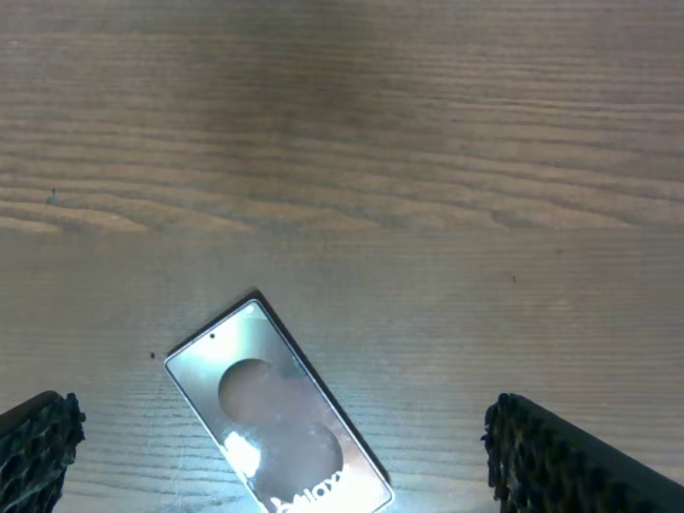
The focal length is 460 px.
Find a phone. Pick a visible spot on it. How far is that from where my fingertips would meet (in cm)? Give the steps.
Where the fingertips would meet: at (279, 420), depth ≈ 9.5 cm
Phone: at (254, 391), depth ≈ 30.6 cm
Forward = object depth - fingertip depth = 30.6 - 9.5 = 21.1 cm
Right of the fingertips ≈ -1.9 cm
Down from the fingertips ≈ 5.5 cm
Straight-line distance = sqrt(forward^2 + right^2 + down^2) = sqrt(21.1^2 + (-1.9)^2 + 5.5^2) = 21.9 cm
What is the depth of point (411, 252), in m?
0.32
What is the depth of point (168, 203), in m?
0.32
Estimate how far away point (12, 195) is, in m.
0.32
